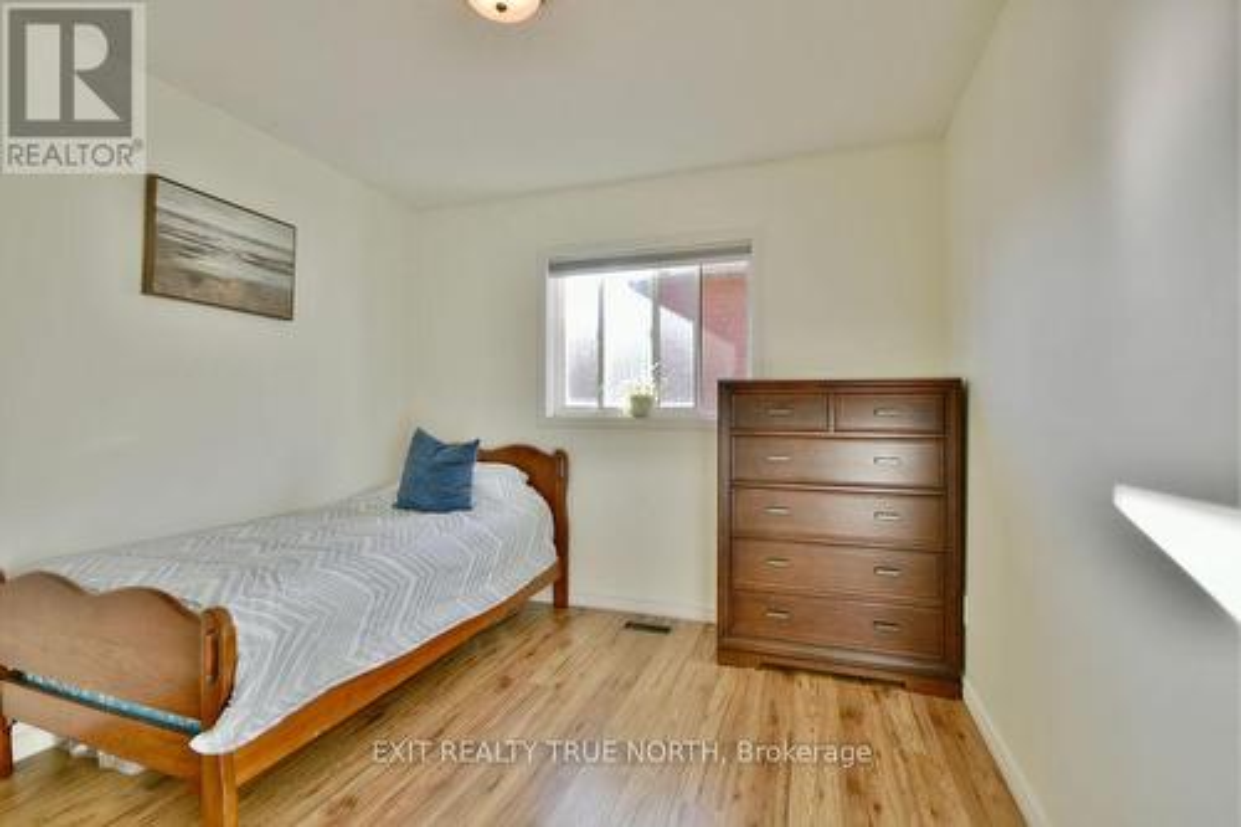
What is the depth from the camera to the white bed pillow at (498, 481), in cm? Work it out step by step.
Edges: (473, 483), (531, 489)
Physical size across the line of sight ~ 31.4 cm
Size in the image = sqrt((531 - 473)**2 + (489 - 483)**2) = 58 px
Focal length ~ 570 px
Depth = focal length * physical size / size in the image = 570 * 31.4 / 58 = 308.6 cm
